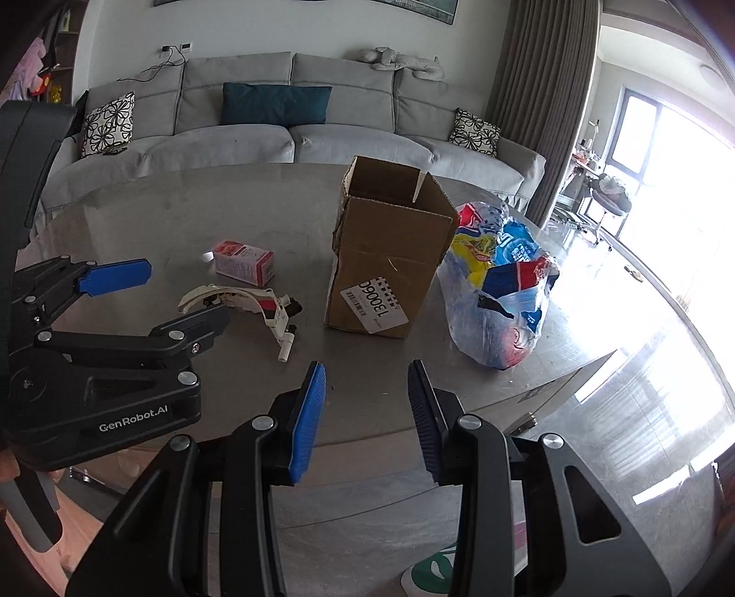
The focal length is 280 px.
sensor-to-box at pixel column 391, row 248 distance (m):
0.192
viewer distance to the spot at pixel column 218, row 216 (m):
0.388
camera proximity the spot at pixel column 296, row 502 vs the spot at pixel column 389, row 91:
spot at pixel column 296, row 502
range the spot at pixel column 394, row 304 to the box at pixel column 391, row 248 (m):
0.051
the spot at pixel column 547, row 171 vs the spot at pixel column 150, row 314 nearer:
spot at pixel column 150, row 314
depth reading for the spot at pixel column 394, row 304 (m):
0.225
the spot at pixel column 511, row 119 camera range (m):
1.848
